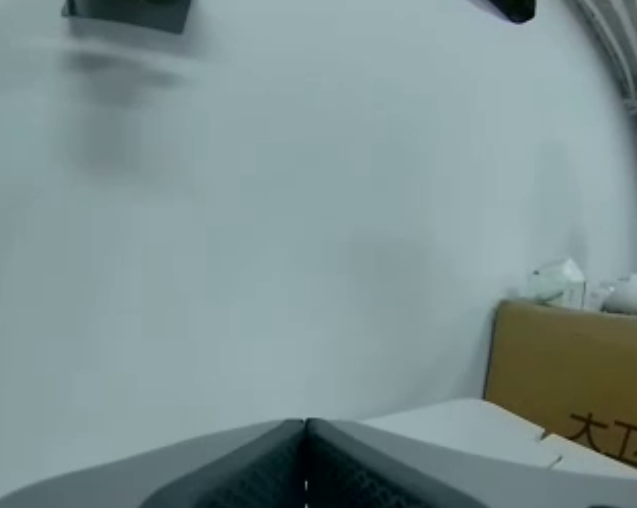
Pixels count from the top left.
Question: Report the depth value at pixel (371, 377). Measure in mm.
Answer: It's 523 millimeters away.

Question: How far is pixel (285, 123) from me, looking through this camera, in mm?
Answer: I'd say 447 millimeters.

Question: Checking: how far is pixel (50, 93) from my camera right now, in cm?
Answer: 29.4 centimeters.

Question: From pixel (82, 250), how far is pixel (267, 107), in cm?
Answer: About 31.9 centimeters, straight-line.

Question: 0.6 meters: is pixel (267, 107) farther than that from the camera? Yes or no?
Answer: No.

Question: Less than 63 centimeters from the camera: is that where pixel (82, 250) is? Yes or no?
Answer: Yes.

